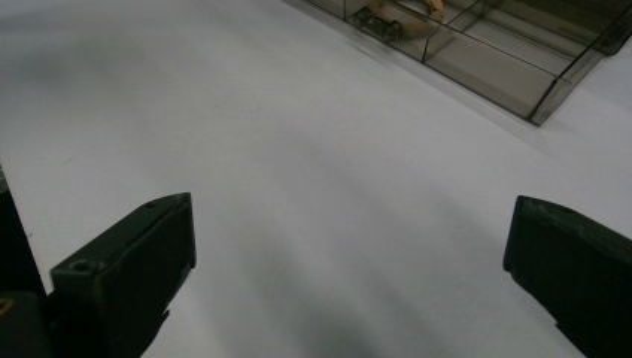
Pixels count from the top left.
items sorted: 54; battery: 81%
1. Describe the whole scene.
Two dark gripper fingers reach in from the lower left and lower right over a mostly empty white surface. At the top right is a see-through, smoky-coloured tray with dividers, and a tan ring-shaped object sits at its left part. Soft shadows fall across the surface.
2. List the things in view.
Gripper fingers, clear smoky tray, tan ring, white surface
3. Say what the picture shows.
It shows an open gripper over a white surface, with a transparent divided tray at the top right.
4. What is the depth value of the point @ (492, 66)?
approx. 204 mm
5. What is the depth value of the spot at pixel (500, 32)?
approx. 221 mm
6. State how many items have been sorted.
54 items have been sorted.
